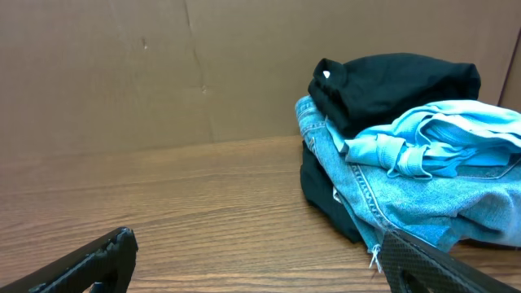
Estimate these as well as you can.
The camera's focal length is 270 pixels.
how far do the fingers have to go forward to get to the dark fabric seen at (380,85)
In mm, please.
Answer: ~307 millimetres.
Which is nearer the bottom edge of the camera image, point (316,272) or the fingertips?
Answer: Point (316,272).
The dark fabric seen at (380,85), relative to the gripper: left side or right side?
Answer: Right.
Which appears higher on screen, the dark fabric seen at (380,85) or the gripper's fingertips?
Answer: The dark fabric seen at (380,85).
